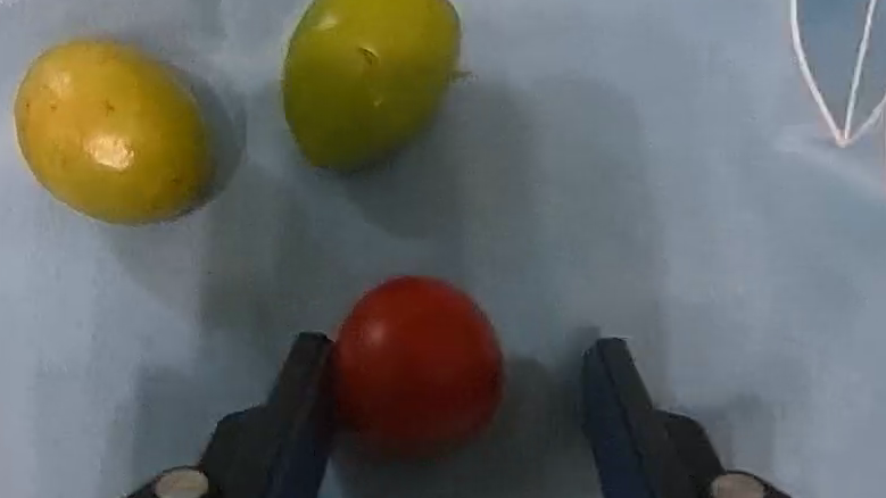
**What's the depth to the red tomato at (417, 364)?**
Approx. 10.7 cm

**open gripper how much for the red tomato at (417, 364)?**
Approx. 2.8 cm

